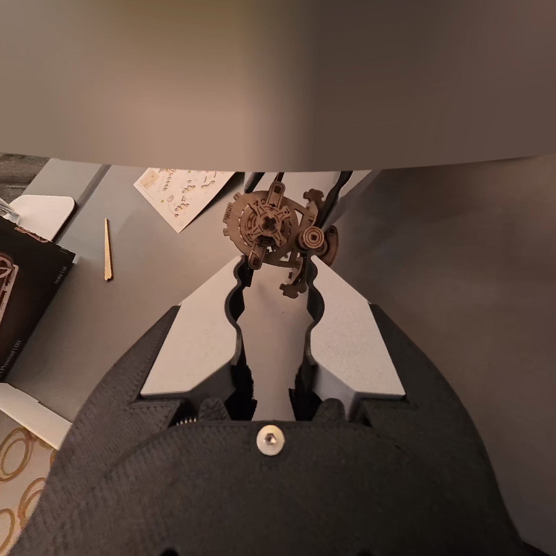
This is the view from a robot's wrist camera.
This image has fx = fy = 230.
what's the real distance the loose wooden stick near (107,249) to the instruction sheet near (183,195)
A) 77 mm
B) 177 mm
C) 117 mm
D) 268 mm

C) 117 mm

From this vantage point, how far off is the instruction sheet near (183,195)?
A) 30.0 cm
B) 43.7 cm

A) 30.0 cm

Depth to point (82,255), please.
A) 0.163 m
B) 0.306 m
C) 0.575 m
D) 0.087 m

B) 0.306 m

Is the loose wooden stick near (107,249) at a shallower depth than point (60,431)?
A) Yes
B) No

B) No

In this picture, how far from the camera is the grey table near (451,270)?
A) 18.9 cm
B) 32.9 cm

A) 18.9 cm

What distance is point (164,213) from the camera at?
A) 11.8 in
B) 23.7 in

A) 11.8 in

